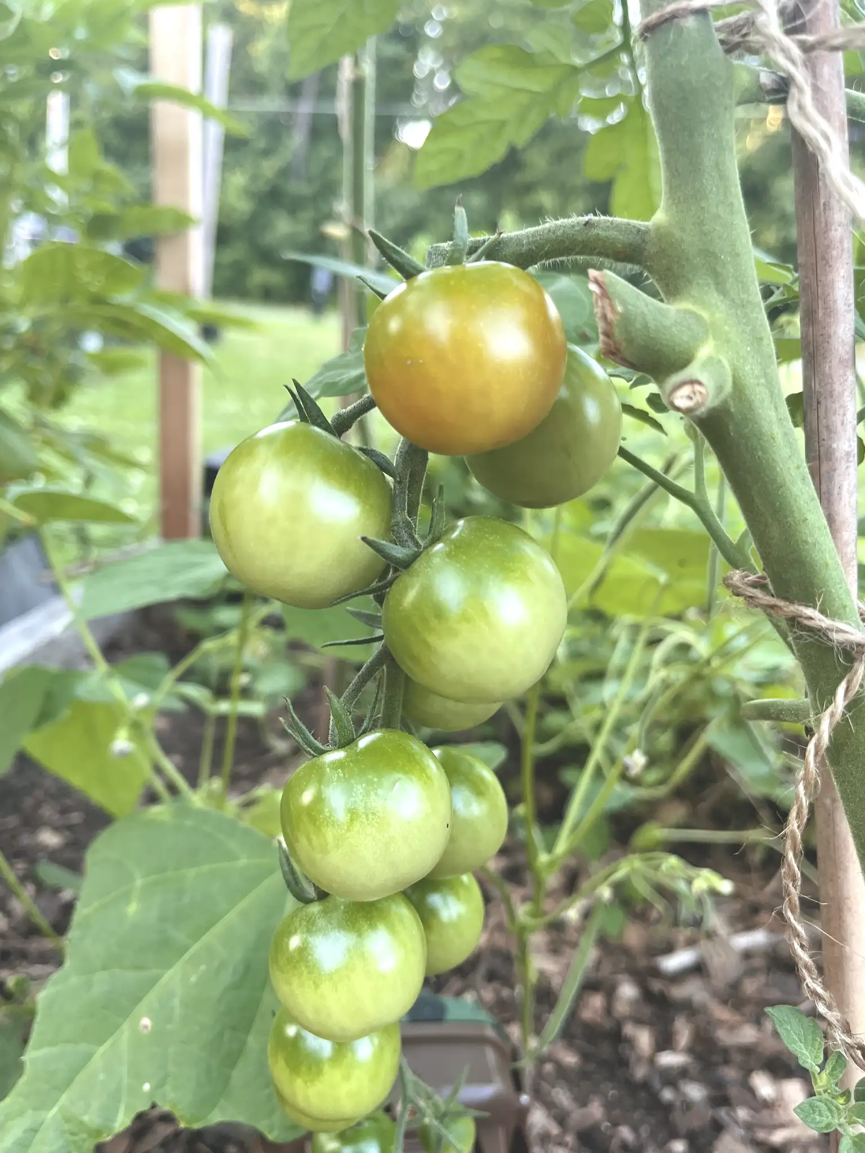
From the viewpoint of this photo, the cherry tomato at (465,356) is 18 centimetres away.
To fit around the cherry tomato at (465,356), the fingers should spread 3 centimetres.
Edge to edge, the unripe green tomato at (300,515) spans 3 centimetres.
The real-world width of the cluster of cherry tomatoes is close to 5 centimetres.
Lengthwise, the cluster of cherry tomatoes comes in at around 14 centimetres.
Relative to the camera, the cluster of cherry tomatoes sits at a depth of 19 centimetres.
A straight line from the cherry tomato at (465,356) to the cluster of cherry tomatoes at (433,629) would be 4 centimetres long.
